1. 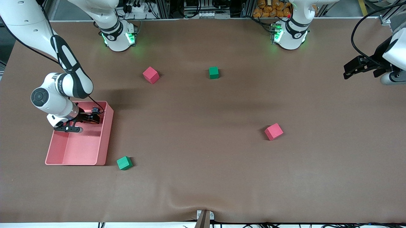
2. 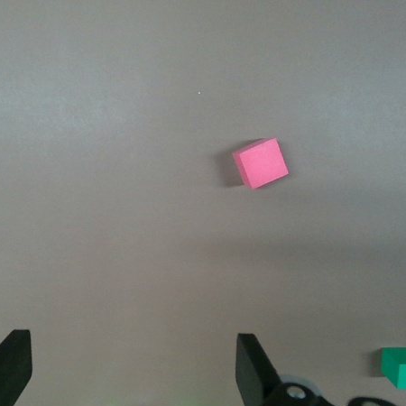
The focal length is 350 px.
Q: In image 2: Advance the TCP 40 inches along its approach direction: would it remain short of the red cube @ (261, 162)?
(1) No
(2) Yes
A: (1)
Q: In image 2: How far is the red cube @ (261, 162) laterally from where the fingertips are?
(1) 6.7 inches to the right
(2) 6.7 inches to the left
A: (1)
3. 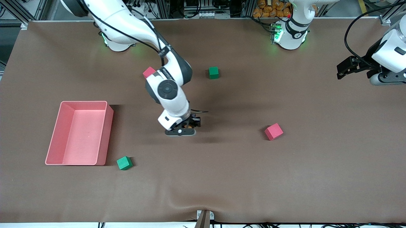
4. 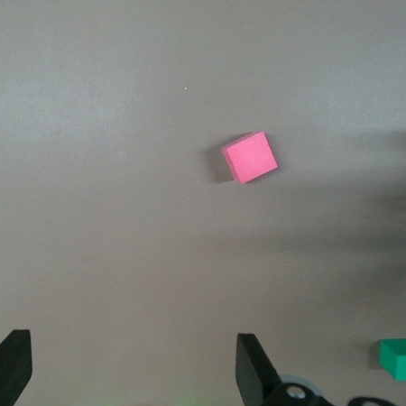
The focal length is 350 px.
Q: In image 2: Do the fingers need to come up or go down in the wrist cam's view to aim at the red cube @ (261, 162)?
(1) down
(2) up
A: (2)
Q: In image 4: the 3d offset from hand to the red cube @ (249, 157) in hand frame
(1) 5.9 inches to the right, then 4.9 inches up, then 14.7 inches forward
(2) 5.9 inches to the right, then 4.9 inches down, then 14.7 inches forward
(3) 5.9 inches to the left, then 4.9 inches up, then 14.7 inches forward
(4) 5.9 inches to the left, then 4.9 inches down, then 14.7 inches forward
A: (1)
